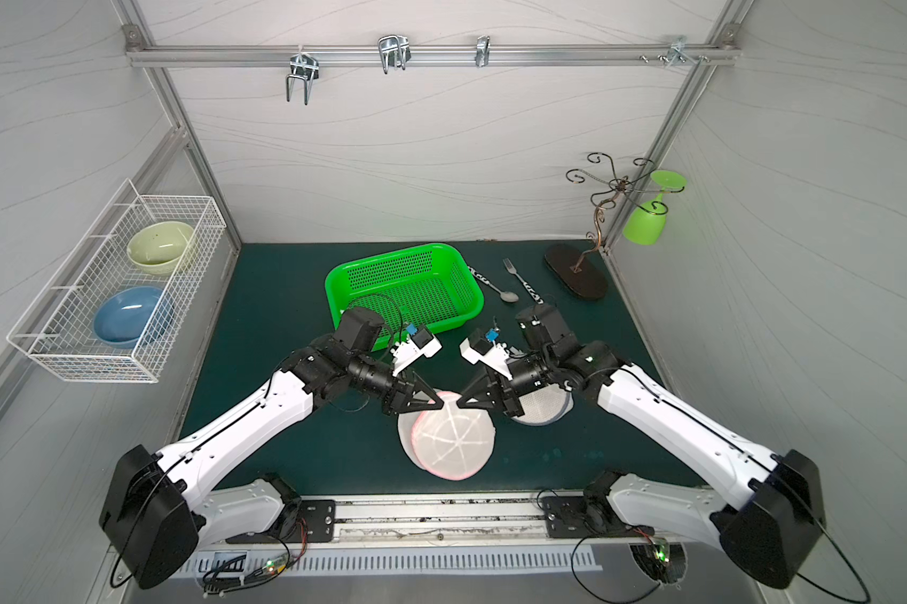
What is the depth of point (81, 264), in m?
0.647
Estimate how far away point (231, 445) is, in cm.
45.3
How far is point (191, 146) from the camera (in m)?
0.974
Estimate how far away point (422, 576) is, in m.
0.701
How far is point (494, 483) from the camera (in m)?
0.796
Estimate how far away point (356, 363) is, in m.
0.626
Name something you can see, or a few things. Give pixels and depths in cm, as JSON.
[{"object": "blue ceramic bowl", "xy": [121, 318], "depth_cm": 66.3}]
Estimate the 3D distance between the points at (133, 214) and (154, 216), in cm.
5.3
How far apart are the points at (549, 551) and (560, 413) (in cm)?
25.4
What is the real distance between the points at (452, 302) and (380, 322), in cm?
50.1
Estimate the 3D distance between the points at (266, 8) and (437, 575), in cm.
113.0
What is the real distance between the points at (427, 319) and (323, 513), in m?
0.504
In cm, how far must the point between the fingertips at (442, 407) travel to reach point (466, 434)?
6.6
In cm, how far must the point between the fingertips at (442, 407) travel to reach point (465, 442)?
7.7
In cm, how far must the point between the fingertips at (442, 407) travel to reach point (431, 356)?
9.9
